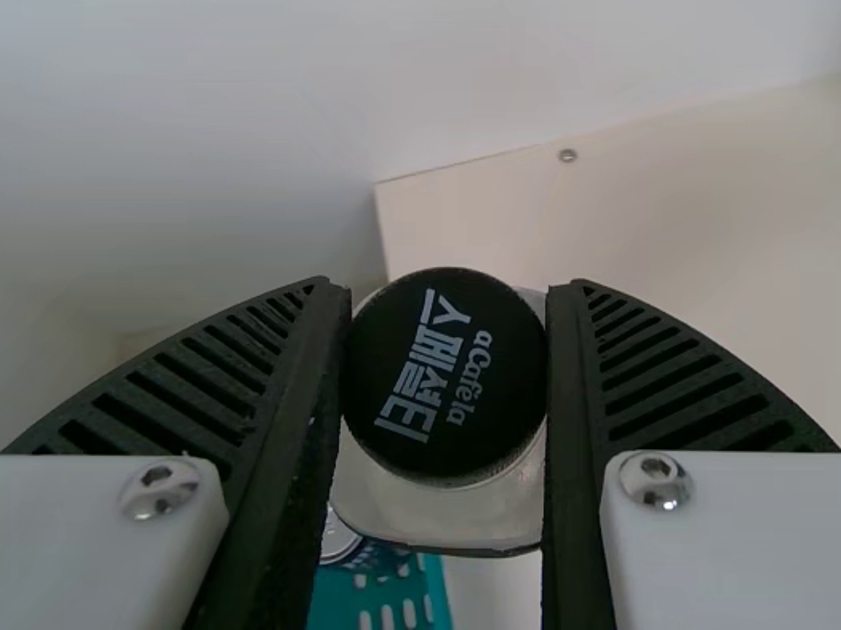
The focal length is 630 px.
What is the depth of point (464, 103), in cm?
48.3
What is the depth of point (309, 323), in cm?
10.8
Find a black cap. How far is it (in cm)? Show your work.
Location: (445, 366)
Opposite edges: (443, 269), (443, 483)
Size in the image = 483 − 269 = 214 px
True size ≈ 3.8 cm
Distance from the camera = focal length × true size ÷ size in the image = 630 × 3.8 ÷ 214 = 11.2 cm
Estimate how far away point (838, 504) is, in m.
0.06
